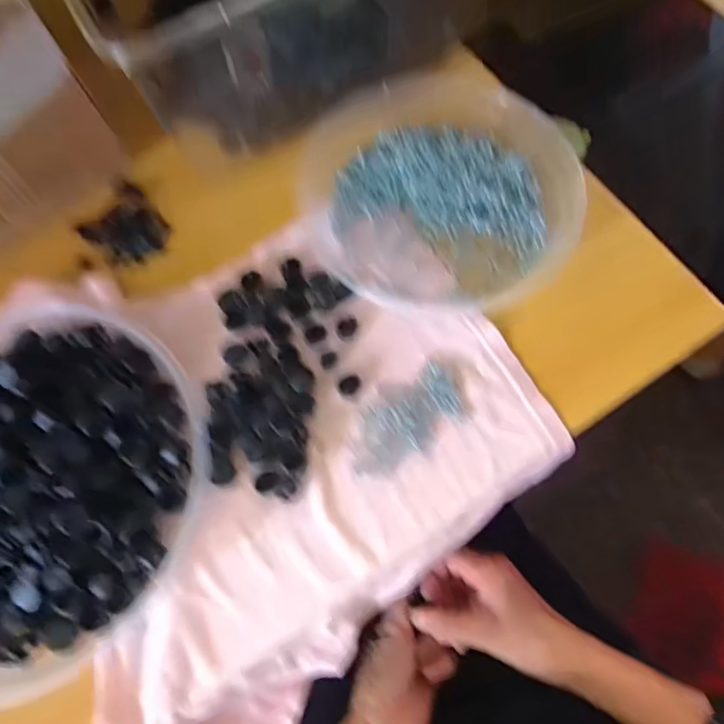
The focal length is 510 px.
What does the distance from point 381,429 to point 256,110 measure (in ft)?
0.885

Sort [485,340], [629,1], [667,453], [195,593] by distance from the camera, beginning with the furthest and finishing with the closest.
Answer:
[667,453] → [629,1] → [485,340] → [195,593]

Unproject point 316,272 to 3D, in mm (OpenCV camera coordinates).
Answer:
(-34, -67, 387)

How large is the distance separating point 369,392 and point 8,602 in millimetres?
255

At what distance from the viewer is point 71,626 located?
0.310 metres

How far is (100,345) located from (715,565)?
708mm

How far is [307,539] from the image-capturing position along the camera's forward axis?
1.080 feet

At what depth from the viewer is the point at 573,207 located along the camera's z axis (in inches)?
14.78

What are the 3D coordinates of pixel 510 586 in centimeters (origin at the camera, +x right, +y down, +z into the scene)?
(11.1, 16.7, 38.2)

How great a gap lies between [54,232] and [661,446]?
93.1 centimetres

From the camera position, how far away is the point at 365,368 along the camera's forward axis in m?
0.363

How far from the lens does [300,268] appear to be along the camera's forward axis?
1.276 ft

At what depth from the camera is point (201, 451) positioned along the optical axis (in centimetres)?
31.7

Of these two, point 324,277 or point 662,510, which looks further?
point 662,510

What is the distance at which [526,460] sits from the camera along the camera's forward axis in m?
0.344

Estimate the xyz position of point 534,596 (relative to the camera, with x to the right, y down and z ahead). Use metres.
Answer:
(0.129, 0.176, 0.384)

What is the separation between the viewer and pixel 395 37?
401mm

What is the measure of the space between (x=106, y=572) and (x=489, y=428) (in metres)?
0.258

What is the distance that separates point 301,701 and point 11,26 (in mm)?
463

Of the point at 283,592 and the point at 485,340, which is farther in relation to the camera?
the point at 485,340

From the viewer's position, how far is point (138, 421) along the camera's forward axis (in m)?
0.335

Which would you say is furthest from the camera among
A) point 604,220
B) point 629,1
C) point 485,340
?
point 629,1
